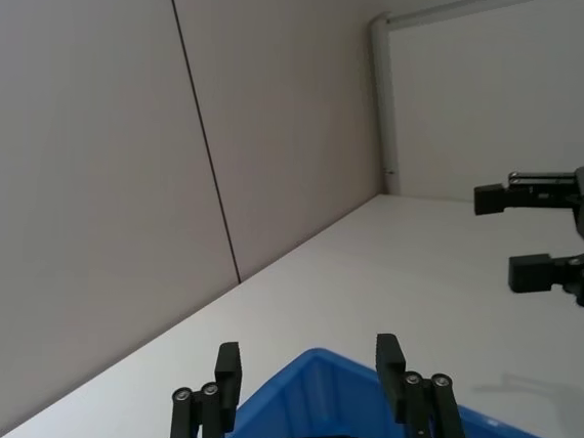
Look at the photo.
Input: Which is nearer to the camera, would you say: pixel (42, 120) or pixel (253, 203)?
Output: pixel (42, 120)
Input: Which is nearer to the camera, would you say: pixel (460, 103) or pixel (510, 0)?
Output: pixel (510, 0)
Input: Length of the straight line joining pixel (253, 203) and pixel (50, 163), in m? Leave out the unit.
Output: 0.289
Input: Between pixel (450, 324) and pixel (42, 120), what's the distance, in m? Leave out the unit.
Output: 0.476
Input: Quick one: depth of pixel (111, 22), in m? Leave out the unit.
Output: 0.430
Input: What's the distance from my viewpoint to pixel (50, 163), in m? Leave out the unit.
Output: 0.400
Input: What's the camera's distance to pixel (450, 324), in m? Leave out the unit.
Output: 0.448
